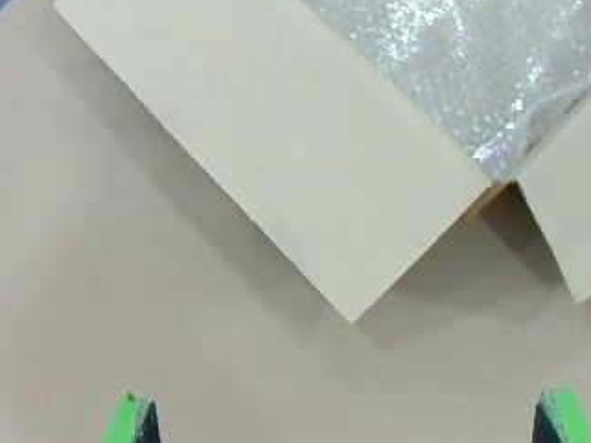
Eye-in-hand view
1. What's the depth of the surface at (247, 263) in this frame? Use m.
0.477 m.
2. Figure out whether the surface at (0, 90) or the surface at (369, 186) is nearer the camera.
The surface at (369, 186).
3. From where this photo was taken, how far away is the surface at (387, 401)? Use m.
0.452 m.
